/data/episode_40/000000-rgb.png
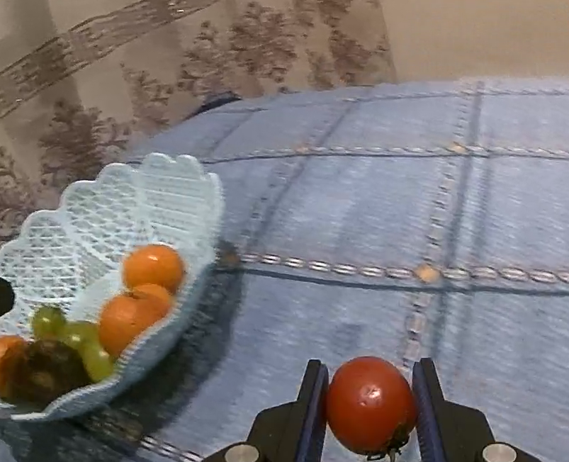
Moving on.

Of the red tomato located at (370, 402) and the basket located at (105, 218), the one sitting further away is the basket.
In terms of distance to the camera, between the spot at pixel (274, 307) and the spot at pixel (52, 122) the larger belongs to the spot at pixel (52, 122).
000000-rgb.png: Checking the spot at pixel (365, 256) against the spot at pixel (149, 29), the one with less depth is the spot at pixel (365, 256).
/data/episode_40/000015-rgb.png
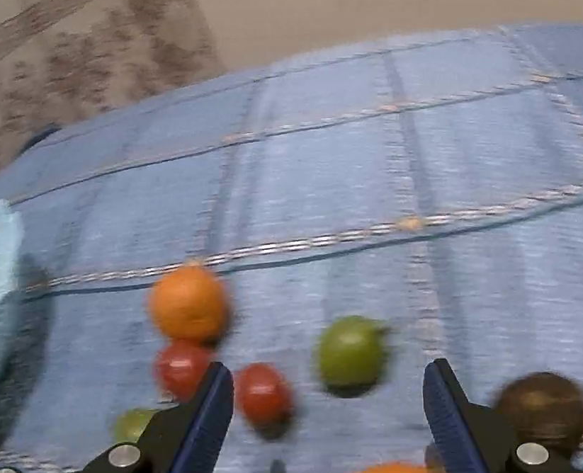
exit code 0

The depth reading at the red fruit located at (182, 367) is 17.8 cm.
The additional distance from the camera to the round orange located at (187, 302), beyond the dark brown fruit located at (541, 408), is 7.4 cm.
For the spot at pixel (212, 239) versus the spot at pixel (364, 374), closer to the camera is the spot at pixel (364, 374).
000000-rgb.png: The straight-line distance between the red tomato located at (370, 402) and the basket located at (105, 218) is 29.5 cm.
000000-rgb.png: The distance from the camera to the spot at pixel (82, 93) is 45.2 cm.
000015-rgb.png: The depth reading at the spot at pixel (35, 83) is 56.6 cm.
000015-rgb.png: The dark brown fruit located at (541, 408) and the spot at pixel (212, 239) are 20.1 cm apart.
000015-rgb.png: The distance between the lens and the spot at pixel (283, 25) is 100.8 cm.
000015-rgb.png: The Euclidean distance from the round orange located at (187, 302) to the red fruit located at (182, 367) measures 3.1 cm.
